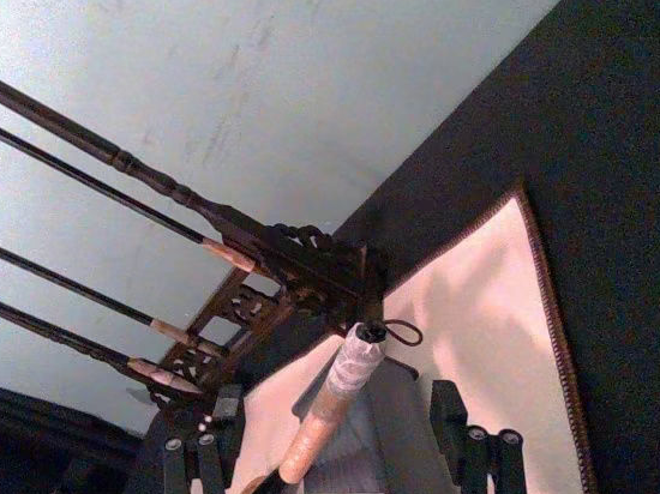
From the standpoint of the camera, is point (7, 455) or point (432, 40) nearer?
point (432, 40)

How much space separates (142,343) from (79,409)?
1.283 feet

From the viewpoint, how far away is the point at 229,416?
0.147m

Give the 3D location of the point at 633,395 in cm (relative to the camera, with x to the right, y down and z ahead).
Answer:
(10.8, 5.3, 17.0)

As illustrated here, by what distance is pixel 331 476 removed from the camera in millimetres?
219

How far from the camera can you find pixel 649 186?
0.204m

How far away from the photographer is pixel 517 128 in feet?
1.020

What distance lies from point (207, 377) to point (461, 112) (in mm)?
341

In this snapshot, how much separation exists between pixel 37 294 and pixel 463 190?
0.671m

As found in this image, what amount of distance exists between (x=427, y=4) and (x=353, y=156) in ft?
0.495

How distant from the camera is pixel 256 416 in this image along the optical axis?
0.470 m

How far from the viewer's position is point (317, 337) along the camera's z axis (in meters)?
0.429

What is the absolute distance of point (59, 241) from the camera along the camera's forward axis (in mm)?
608

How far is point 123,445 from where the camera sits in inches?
41.30

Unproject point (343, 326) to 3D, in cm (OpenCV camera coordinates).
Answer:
(0.9, 5.4, 32.3)

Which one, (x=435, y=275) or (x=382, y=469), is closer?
(x=382, y=469)

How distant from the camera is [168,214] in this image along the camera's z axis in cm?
55.1

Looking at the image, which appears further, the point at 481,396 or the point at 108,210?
the point at 108,210

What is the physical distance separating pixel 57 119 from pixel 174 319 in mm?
483

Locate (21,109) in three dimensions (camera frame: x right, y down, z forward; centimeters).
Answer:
(-17.9, -8.0, 26.7)

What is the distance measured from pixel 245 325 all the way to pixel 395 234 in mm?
148

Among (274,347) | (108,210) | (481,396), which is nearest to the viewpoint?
(481,396)

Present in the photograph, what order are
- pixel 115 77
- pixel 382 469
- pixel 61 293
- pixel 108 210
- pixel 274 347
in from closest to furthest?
pixel 382 469
pixel 115 77
pixel 274 347
pixel 108 210
pixel 61 293
